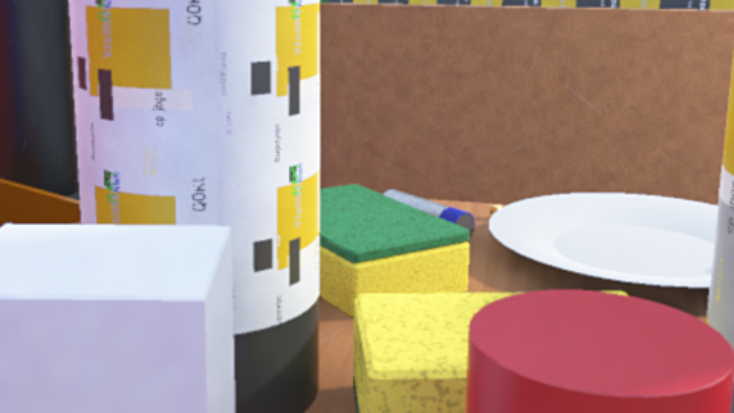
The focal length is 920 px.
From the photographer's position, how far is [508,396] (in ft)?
0.667

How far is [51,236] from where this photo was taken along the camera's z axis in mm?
241

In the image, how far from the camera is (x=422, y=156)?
96.0cm

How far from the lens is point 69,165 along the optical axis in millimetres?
494

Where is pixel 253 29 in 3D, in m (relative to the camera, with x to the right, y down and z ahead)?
(-0.037, -0.056, 0.289)

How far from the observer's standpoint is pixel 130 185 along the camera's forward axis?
0.298m

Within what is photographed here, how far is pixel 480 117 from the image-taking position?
36.89 inches

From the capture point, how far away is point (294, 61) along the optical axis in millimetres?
304

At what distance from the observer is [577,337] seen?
0.218m

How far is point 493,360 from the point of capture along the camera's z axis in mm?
206
